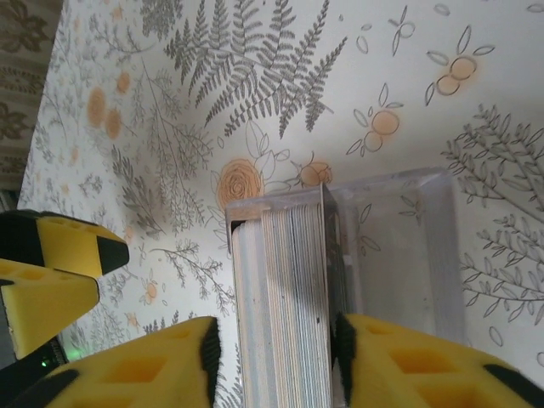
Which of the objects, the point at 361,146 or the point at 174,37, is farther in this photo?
the point at 174,37

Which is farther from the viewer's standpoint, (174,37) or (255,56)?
(174,37)

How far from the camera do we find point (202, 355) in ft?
0.25

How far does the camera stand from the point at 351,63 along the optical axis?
0.17 metres

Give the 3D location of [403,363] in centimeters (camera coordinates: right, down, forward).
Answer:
(2.8, 3.4, 7.0)

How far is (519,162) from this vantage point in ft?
0.41

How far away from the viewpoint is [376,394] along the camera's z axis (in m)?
0.06

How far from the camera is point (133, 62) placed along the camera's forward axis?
28.9 cm

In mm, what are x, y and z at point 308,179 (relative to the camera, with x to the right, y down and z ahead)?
(19, -13, 182)

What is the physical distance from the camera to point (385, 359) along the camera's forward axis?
65 millimetres

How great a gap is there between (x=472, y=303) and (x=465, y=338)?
16 mm

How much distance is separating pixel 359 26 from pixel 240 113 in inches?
3.36

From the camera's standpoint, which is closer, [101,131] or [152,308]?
[152,308]

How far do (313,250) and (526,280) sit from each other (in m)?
0.08

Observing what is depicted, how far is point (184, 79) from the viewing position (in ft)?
0.81

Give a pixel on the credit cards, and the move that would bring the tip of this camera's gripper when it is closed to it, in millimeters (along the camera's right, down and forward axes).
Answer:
(285, 297), offset (3, 0, 31)

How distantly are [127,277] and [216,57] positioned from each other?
8.07 inches

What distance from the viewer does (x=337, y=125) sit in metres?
0.17
